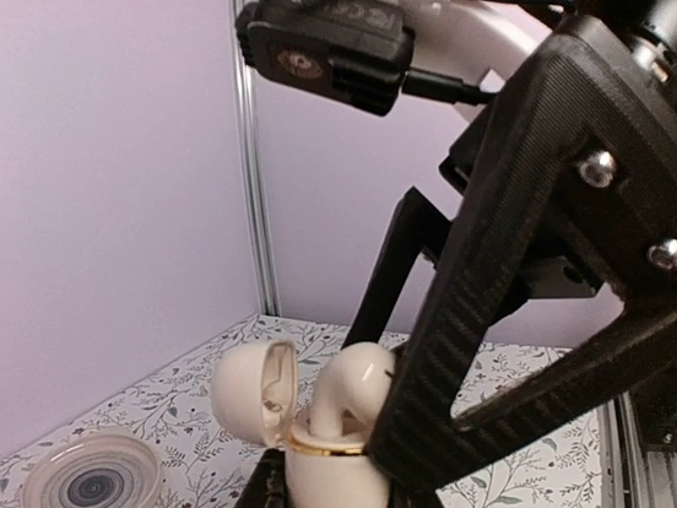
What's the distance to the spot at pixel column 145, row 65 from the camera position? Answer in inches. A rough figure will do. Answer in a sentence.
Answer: Along the camera's viewing axis, the spot at pixel column 145, row 65 is 25 in out.
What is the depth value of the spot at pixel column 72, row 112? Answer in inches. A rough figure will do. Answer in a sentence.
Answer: The spot at pixel column 72, row 112 lies at roughly 21 in from the camera.
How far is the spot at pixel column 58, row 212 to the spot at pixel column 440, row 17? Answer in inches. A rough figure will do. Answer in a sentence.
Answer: The real-world distance between the spot at pixel column 58, row 212 and the spot at pixel column 440, row 17 is approximately 24 in.
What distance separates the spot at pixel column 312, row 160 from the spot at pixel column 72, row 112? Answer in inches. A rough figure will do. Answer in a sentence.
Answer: The segment joining the spot at pixel column 312, row 160 and the spot at pixel column 72, row 112 has a length of 18 in.
